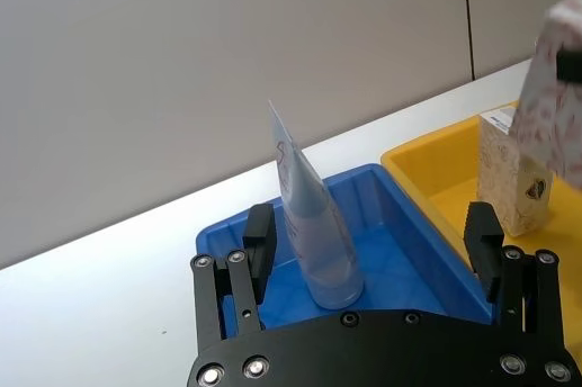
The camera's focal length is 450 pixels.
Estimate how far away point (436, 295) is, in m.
0.35
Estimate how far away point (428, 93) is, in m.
0.66
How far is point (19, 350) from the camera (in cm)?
38.0
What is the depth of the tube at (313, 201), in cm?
32.8
